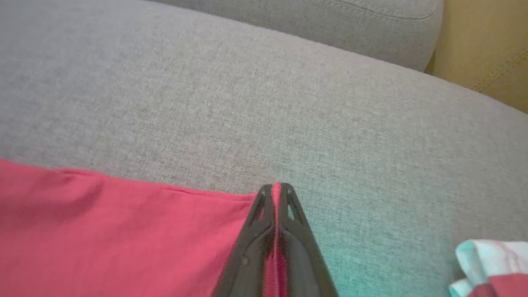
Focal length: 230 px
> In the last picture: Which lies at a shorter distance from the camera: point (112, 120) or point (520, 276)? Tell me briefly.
That would be point (520, 276).
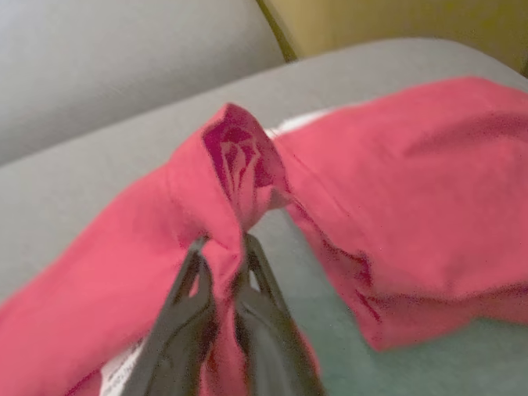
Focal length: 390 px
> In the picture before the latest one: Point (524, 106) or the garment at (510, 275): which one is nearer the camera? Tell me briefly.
The garment at (510, 275) is nearer.
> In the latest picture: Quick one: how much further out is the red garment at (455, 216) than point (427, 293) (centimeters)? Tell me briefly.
Close to 2.5 cm.
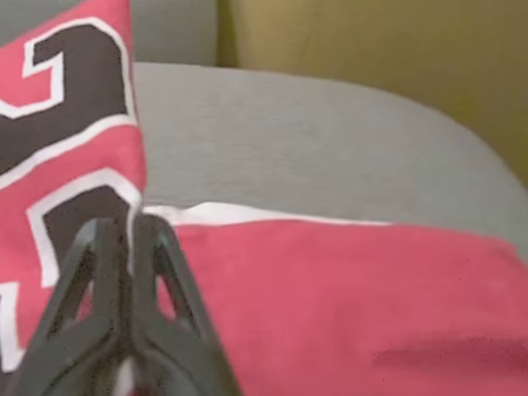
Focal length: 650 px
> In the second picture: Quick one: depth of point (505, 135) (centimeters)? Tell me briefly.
Roughly 20.6 cm from the viewpoint.
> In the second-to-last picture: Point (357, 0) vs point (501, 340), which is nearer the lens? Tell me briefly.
The closer one is point (501, 340).
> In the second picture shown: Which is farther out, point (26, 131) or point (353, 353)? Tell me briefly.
Point (26, 131) is deeper.
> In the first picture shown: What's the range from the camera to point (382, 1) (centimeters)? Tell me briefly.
Roughly 25.6 cm from the viewpoint.
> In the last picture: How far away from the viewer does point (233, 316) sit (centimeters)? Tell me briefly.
Maybe 21.3 cm.
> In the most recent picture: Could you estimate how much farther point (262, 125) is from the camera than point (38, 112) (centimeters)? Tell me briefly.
The gap is 23.7 cm.
